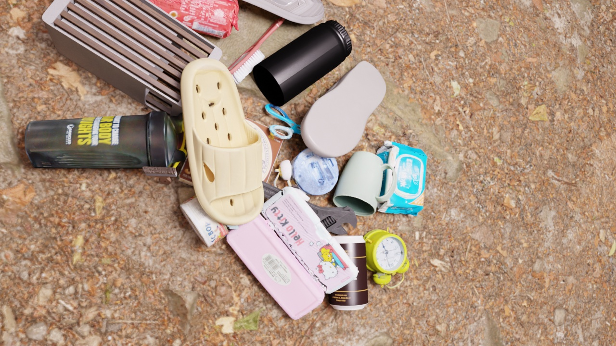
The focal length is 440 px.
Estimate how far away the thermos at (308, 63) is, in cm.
82.4
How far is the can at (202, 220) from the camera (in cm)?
72.3
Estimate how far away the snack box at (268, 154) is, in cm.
77.4
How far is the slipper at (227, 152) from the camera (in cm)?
65.6
